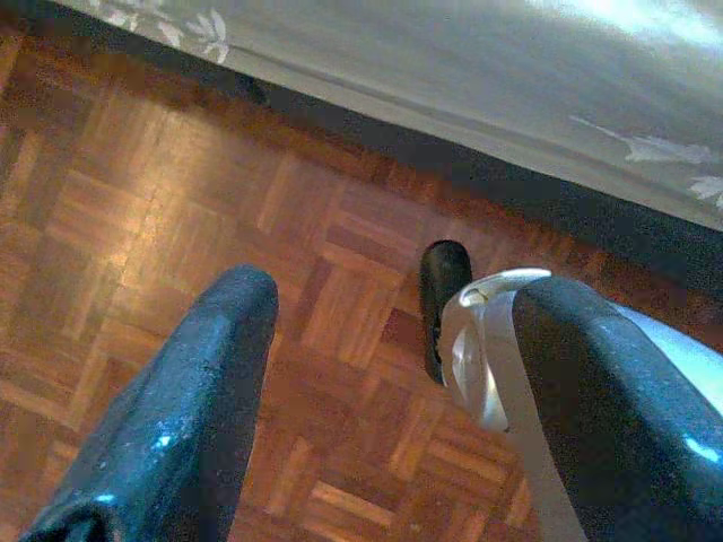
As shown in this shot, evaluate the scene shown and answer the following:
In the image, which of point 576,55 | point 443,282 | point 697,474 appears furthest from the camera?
point 443,282

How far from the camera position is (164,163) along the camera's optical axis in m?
0.66

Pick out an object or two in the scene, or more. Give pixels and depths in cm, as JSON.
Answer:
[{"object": "parquet floor", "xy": [136, 225], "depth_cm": 66.6}]

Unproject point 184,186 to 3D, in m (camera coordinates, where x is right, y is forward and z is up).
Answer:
(-0.257, 0.661, 0.122)

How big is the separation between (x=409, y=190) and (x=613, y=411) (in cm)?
60.4

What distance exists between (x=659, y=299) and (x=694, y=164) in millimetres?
405

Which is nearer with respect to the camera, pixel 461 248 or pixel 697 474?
pixel 697 474

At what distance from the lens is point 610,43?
0.783ft

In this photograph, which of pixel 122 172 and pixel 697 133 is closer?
pixel 697 133

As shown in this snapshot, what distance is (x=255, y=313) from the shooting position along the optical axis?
0.276ft

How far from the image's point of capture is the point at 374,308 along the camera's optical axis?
0.66 m

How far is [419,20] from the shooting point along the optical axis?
0.886 feet

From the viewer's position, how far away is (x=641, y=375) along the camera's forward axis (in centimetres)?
6.5

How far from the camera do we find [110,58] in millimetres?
653

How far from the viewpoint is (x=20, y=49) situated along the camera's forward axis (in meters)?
0.66

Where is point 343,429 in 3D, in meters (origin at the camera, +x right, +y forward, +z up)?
(-0.026, 0.679, -0.237)

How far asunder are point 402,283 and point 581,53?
1.430 ft

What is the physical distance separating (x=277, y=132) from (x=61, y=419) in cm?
54.2
